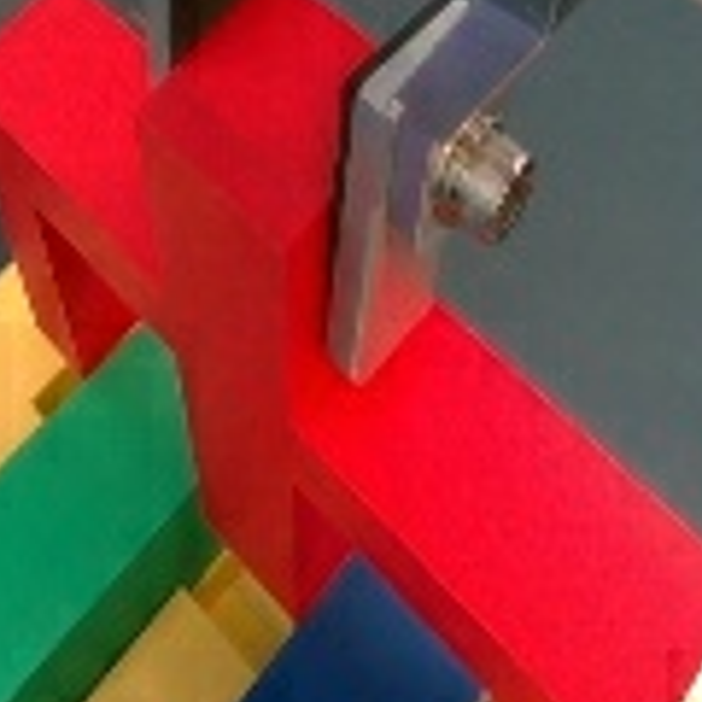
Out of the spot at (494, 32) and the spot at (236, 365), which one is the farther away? The spot at (236, 365)
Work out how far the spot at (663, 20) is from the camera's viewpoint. 44.1 cm
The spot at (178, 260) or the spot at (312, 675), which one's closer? The spot at (178, 260)
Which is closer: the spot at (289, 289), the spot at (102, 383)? The spot at (289, 289)
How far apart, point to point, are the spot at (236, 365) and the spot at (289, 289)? 2.5 cm
